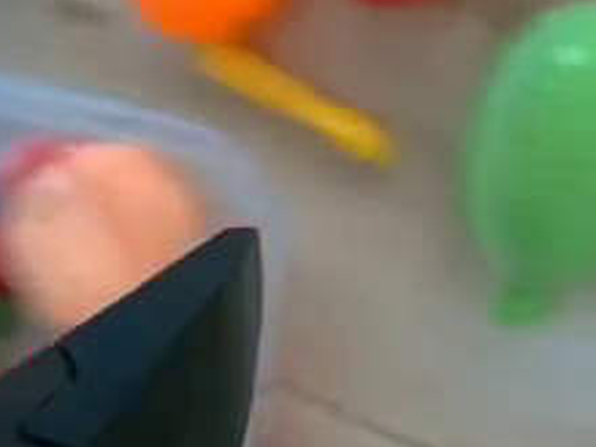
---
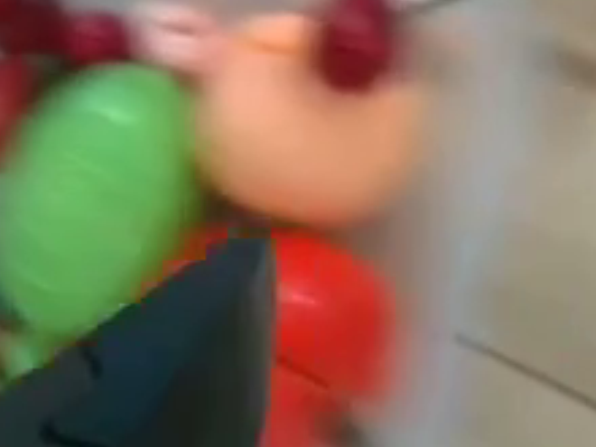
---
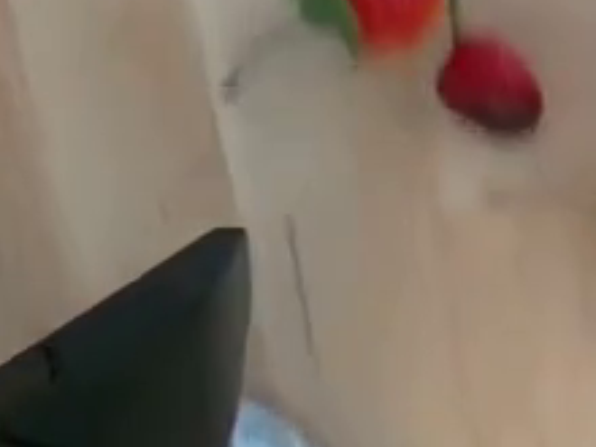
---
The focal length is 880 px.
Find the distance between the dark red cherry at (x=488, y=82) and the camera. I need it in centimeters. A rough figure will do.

It's about 17 centimeters away.

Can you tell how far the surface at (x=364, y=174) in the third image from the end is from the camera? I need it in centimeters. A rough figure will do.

The camera is 26 centimeters from the surface at (x=364, y=174) in the third image from the end.

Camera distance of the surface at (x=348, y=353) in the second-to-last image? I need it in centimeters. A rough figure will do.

Around 21 centimeters.

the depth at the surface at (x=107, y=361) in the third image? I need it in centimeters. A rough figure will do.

It's roughly 7 centimeters from the lens.

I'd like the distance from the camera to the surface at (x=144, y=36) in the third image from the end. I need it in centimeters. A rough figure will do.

The depth is 28 centimeters.

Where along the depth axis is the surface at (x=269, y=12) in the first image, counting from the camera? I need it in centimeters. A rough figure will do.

That's 25 centimeters.

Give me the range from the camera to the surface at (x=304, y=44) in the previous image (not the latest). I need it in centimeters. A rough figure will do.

It's roughly 21 centimeters from the lens.

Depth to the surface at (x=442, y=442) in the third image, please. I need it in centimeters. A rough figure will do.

The depth is 21 centimeters.

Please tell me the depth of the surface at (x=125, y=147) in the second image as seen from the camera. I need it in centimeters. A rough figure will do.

The camera is 21 centimeters from the surface at (x=125, y=147) in the second image.

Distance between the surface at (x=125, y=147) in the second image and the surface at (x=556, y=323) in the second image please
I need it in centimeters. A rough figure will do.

They're about 12 centimeters apart.

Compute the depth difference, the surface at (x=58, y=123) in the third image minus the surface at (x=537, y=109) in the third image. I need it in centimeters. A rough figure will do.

By about 4 centimeters.

